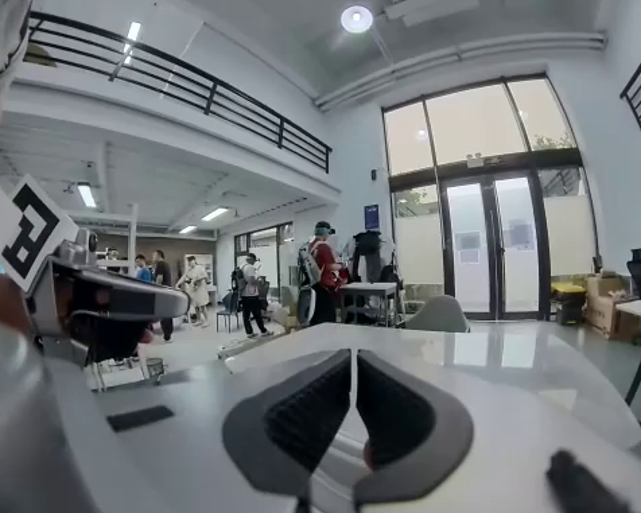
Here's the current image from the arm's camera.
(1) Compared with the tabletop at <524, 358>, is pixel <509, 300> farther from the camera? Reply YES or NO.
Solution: YES
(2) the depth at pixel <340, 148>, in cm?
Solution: Roughly 428.6 cm.
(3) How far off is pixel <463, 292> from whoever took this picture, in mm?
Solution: Close to 2904 mm.
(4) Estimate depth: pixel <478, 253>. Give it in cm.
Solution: Roughly 275.9 cm from the viewpoint.
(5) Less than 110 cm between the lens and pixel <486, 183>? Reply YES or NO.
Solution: NO
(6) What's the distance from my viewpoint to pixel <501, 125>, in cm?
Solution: 235.1 cm or so.
